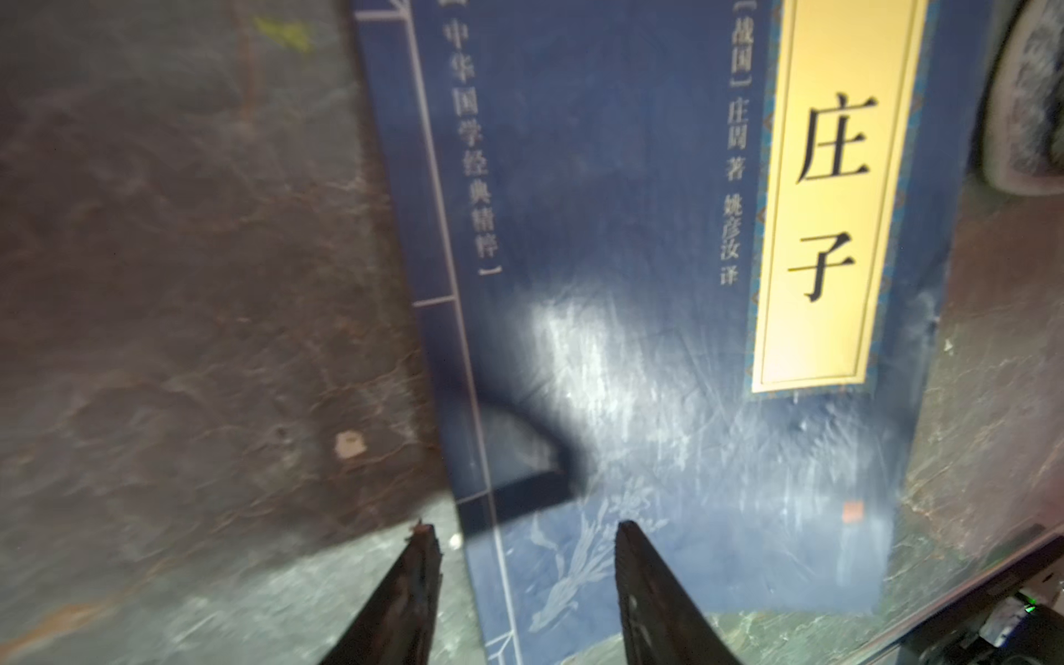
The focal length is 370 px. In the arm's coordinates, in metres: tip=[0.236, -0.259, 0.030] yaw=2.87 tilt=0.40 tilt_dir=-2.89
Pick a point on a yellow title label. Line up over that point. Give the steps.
Yellow title label: pixel (829, 201)
Going straight down, the gripper lands at: (515, 513)
Gap right in the picture ≈ 0.078 m
Gap up in the picture ≈ 0.078 m
Picture right, in the arm's axes = (cos(yaw), sin(yaw)) = (cos(2.87), sin(2.87)) = (-0.963, 0.268)
Picture up, in the arm's axes = (-sin(yaw), cos(yaw)) = (-0.268, -0.963)
Move = gap right * picture right + gap up * picture up = 0.078 * (-0.963, 0.268) + 0.078 * (-0.268, -0.963) = (-0.096, -0.054) m
Target = tip + move = (0.236, -0.259) + (-0.096, -0.054) = (0.140, -0.313) m
Length of the move = sqrt((-0.096)^2 + (-0.054)^2) = 0.110 m
Lined up before the move (within 0.02 m)? 0.110 >= 0.02, so no
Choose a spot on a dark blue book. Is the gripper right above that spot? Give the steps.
Dark blue book: pixel (604, 259)
Going straight down, the gripper lands at: (515, 513)
Gap right in the picture ≈ 0.022 m
Gap up in the picture ≈ 0.065 m
Picture right, in the arm's axes = (cos(yaw), sin(yaw)) = (cos(2.87), sin(2.87)) = (-0.963, 0.268)
Picture up, in the arm's axes = (-sin(yaw), cos(yaw)) = (-0.268, -0.963)
Move = gap right * picture right + gap up * picture up = 0.022 * (-0.963, 0.268) + 0.065 * (-0.268, -0.963) = (-0.039, -0.057) m
Target = tip + move = (0.236, -0.259) + (-0.039, -0.057) = (0.197, -0.316) m
Length of the move = sqrt((-0.039)^2 + (-0.057)^2) = 0.069 m
Lined up (within 0.02 m)? 0.069 >= 0.02, so no
